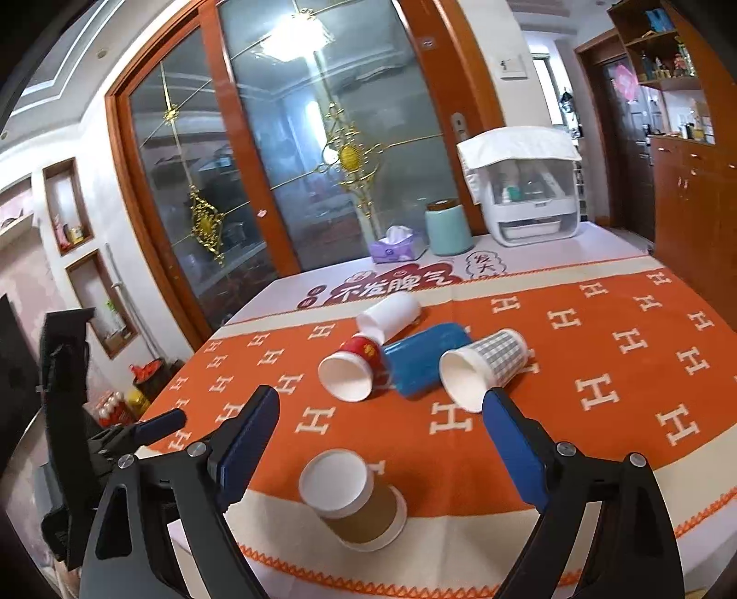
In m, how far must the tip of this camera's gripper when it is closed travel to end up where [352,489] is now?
0.09

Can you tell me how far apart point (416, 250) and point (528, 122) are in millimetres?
552

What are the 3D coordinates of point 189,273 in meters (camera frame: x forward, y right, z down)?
(1.195, -0.986, -0.218)

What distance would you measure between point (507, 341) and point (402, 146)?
29.09 inches

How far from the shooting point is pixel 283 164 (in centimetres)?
84.0

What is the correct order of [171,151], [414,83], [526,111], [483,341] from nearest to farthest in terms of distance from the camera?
[483,341] < [526,111] < [414,83] < [171,151]

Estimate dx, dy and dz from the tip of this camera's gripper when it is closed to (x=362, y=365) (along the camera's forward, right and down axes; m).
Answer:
(0.210, -0.024, 0.023)

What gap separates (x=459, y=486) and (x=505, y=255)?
22.50 inches

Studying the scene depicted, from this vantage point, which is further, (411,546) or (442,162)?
(442,162)

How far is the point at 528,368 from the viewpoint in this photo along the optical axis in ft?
1.04

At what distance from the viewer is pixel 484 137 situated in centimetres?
55.7

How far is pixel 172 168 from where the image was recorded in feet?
3.08

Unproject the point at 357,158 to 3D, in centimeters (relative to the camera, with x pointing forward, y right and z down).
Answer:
(80.0, -7.7, -50.4)

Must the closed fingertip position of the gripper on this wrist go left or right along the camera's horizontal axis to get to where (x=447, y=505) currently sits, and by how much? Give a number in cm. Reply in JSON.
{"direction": "right", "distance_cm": 5.9}

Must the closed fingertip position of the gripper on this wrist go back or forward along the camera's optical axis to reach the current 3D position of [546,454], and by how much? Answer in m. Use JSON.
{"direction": "back", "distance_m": 0.061}

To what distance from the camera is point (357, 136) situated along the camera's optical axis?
2.522 ft

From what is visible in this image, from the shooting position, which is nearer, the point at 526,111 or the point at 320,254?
the point at 526,111

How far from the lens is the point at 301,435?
0.33 meters

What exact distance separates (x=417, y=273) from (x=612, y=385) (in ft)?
1.70

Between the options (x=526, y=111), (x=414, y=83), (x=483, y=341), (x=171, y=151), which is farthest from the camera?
(x=171, y=151)

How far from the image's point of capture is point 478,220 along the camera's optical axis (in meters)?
0.81

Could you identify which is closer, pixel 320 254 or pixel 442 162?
pixel 442 162

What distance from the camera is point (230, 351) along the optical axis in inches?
24.10

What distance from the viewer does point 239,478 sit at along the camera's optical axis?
69 mm

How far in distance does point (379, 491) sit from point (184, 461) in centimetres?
16.1

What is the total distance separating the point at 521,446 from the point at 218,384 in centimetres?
57.2

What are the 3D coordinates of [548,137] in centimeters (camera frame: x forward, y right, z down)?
(50.8, 41.9, -44.7)
